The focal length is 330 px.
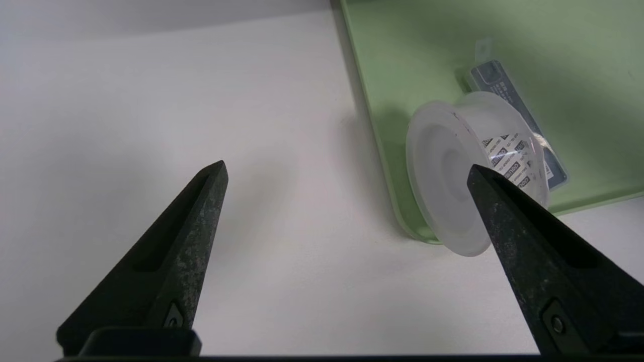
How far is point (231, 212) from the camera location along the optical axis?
0.253m

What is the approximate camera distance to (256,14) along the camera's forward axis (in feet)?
0.936

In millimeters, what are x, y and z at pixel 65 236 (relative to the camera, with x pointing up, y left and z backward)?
(-39, 189, -237)

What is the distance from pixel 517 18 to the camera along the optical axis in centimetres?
31.2

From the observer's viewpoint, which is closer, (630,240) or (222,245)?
(222,245)

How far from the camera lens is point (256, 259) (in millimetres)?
249

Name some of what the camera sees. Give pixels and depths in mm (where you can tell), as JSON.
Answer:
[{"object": "grey case", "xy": [503, 90]}, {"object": "white tape roll", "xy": [452, 170], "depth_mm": 222}]

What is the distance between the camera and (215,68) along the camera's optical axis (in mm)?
273

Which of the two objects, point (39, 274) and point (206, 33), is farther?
point (206, 33)

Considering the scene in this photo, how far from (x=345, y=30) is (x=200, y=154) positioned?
16.9 centimetres

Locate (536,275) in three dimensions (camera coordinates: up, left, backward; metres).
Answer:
(-0.024, -0.056, -0.083)

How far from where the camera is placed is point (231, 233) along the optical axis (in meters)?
0.250

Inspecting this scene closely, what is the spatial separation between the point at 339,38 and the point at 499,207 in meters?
0.236

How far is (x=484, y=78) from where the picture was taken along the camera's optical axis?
0.280 m

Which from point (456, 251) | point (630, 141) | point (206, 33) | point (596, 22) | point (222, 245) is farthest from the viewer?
point (596, 22)

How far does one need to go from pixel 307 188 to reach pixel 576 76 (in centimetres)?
28.1

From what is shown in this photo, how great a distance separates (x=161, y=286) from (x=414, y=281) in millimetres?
225

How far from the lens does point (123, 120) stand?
0.842 feet
